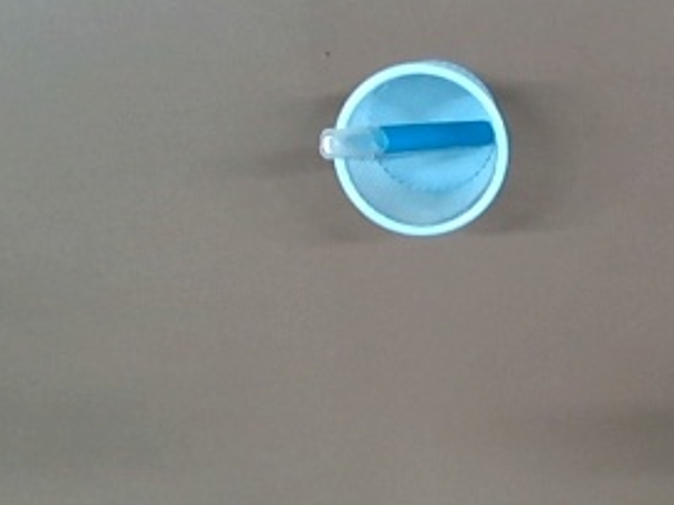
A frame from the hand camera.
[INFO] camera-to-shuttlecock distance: not visible
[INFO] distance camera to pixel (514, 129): 57.8 cm
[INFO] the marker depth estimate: 53.2 cm
